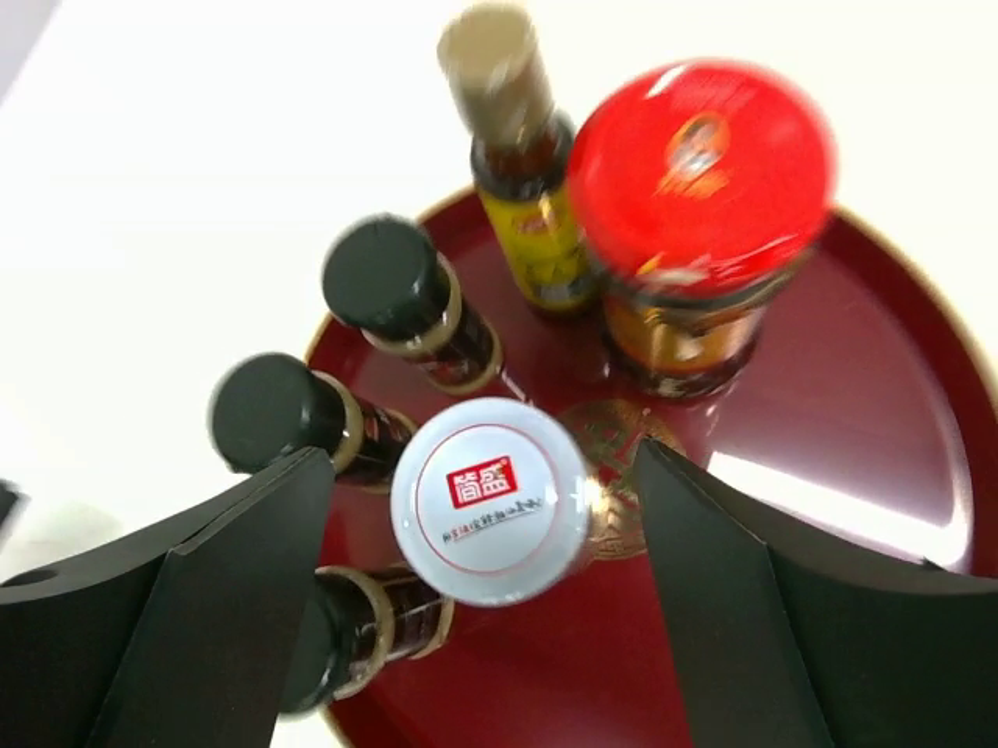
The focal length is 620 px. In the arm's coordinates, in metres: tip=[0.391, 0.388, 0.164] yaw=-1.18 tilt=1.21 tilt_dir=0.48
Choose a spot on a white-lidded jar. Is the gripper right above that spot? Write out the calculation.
White-lidded jar: pixel (491, 502)
Spot straight below the gripper: (514, 482)
Offset right in the picture ≈ -0.007 m
Offset up in the picture ≈ -0.006 m
Picture right, in the arm's axes = (cos(yaw), sin(yaw)) = (cos(-1.18), sin(-1.18)) = (0.381, -0.925)
Picture up, in the arm's axes = (-sin(yaw), cos(yaw)) = (0.925, 0.381)
Move = offset right × picture right + offset up × picture up = -0.007 × (0.381, -0.925) + (-0.006) × (0.925, 0.381) = (-0.008, 0.004) m
Goal = tip + move = (0.391, 0.388) + (-0.008, 0.004) = (0.383, 0.392) m
Distance to move = √((-0.008)² + 0.004²) = 0.009 m
Lined up (within 0.02 m)? 0.009 < 0.02, so yes
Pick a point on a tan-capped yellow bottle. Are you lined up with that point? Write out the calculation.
Tan-capped yellow bottle: pixel (507, 78)
Spot straight below the gripper: (514, 482)
Offset right in the picture ≈ 0.014 m
Offset up in the picture ≈ 0.092 m
Picture right, in the arm's axes = (cos(yaw), sin(yaw)) = (cos(-1.18), sin(-1.18)) = (0.381, -0.925)
Picture up, in the arm's axes = (-sin(yaw), cos(yaw)) = (0.925, 0.381)
Move = offset right × picture right + offset up × picture up = 0.014 × (0.381, -0.925) + 0.092 × (0.925, 0.381) = (0.090, 0.022) m
Goal = tip + move = (0.391, 0.388) + (0.090, 0.022) = (0.481, 0.410) m
Distance to move = √(0.090² + 0.022²) = 0.093 m
Lined up (within 0.02 m)? 0.093 ≥ 0.02, so no
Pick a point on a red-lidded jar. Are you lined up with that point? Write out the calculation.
Red-lidded jar: pixel (702, 172)
Spot straight below the gripper: (514, 482)
Offset right in the picture ≈ 0.059 m
Offset up in the picture ≈ 0.067 m
Picture right, in the arm's axes = (cos(yaw), sin(yaw)) = (cos(-1.18), sin(-1.18)) = (0.381, -0.925)
Picture up, in the arm's axes = (-sin(yaw), cos(yaw)) = (0.925, 0.381)
Move = offset right × picture right + offset up × picture up = 0.059 × (0.381, -0.925) + 0.067 × (0.925, 0.381) = (0.084, -0.029) m
Goal = tip + move = (0.391, 0.388) + (0.084, -0.029) = (0.475, 0.359) m
Distance to move = √(0.084² + (-0.029)²) = 0.089 m
Lined up (within 0.02 m)? 0.089 ≥ 0.02, so no
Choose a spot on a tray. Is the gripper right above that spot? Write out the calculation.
Tray: pixel (874, 390)
Spot straight below the gripper: (514, 482)
Offset right in the picture ≈ 0.135 m
Offset up in the picture ≈ 0.046 m
Picture right, in the arm's axes = (cos(yaw), sin(yaw)) = (cos(-1.18), sin(-1.18)) = (0.381, -0.925)
Picture up, in the arm's axes = (-sin(yaw), cos(yaw)) = (0.925, 0.381)
Move = offset right × picture right + offset up × picture up = 0.135 × (0.381, -0.925) + 0.046 × (0.925, 0.381) = (0.094, -0.107) m
Goal = tip + move = (0.391, 0.388) + (0.094, -0.107) = (0.485, 0.281) m
Distance to move = √(0.094² + (-0.107)²) = 0.142 m
Lined up (within 0.02 m)? 0.142 ≥ 0.02, so no
